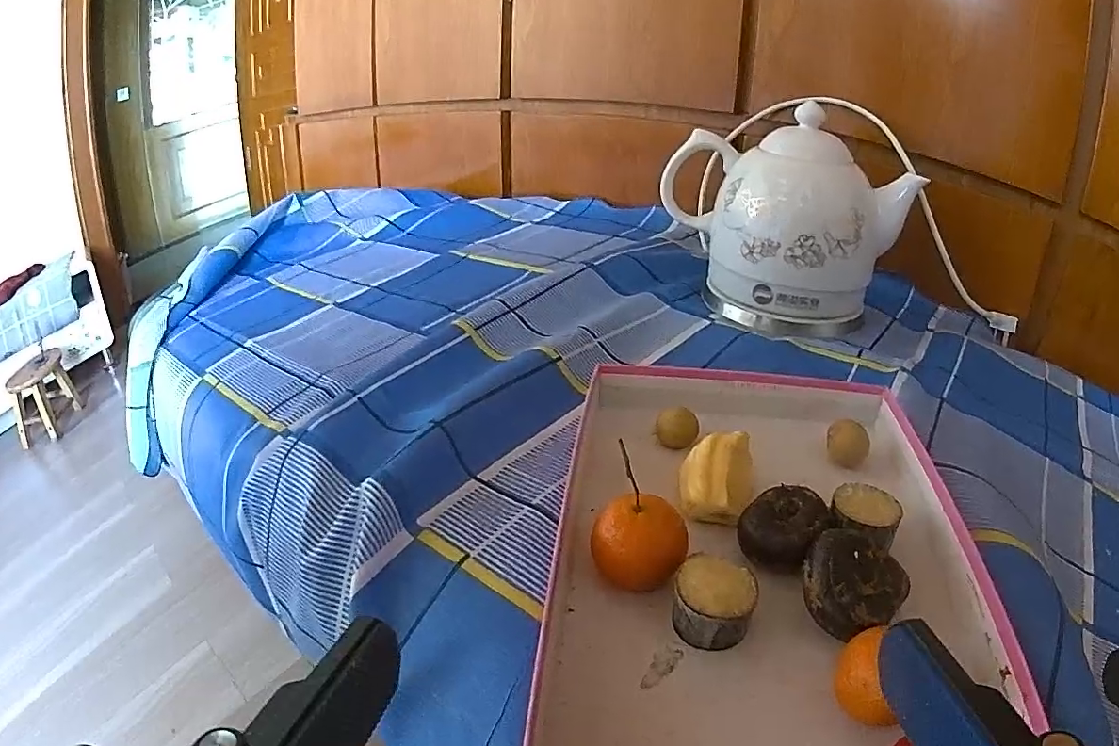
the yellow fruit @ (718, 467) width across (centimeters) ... 3.8
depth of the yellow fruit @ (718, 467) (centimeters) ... 27.7
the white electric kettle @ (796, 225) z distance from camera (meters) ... 0.418
